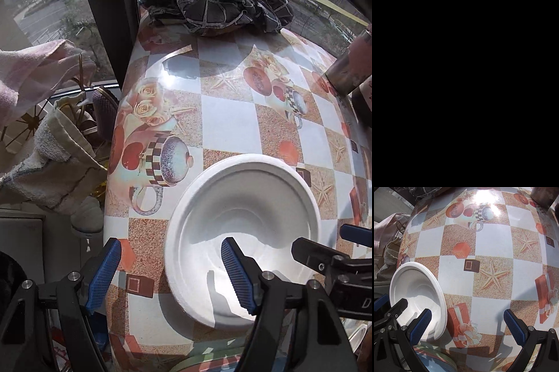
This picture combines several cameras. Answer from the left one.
Between pixel (156, 271) and the towels seen at (40, 169), the distance is 196 millimeters.
Compared with pixel (194, 308), the towels seen at (40, 169) is farther from the lens by 78 millimeters.
Relative to the camera, the bowl seen at (244, 206) sits at a depth of 153 millimeters.
The depth of pixel (295, 84) is 196 millimeters.
Measured from the camera, pixel (145, 201) is 142 millimeters away.
Weighing pixel (126, 143) against pixel (156, 271) for camera distance, the nearer is pixel (156, 271).
From where the picture was taken, pixel (94, 247) is about 621 millimeters away.
In this image, the depth of pixel (291, 162) is roughly 169 millimeters.
